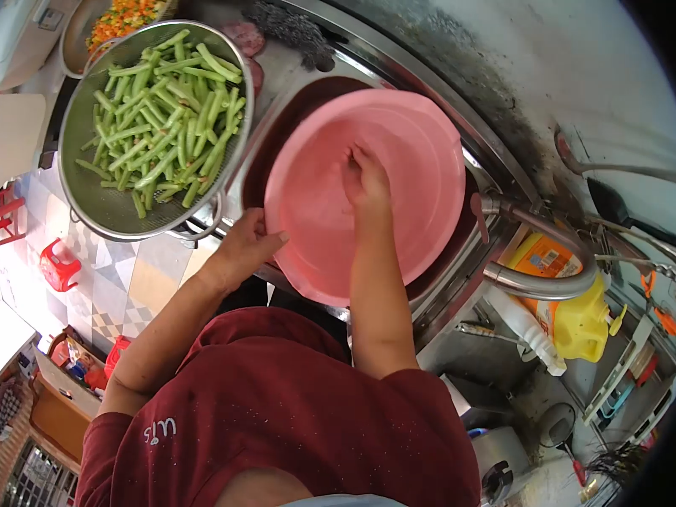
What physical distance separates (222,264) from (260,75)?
296 mm

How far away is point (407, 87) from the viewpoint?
356mm

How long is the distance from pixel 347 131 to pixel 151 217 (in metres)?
0.39

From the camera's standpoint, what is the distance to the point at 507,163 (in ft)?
1.19

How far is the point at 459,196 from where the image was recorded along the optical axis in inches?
18.64

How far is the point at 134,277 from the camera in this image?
1126 mm

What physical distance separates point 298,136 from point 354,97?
0.10 meters

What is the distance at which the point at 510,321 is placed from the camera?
398 millimetres

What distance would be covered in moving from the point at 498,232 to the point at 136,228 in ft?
2.15

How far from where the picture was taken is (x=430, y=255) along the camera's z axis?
52.8 centimetres

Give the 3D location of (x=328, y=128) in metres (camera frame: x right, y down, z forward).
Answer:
(-0.013, -0.246, 0.475)

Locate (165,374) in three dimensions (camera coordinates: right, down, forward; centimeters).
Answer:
(-20.2, 14.9, 23.9)

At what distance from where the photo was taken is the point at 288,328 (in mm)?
374

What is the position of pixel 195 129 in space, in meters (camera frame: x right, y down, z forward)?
(-0.156, -0.141, 0.238)

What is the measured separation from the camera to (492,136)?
342 millimetres

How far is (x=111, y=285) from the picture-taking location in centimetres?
112.6
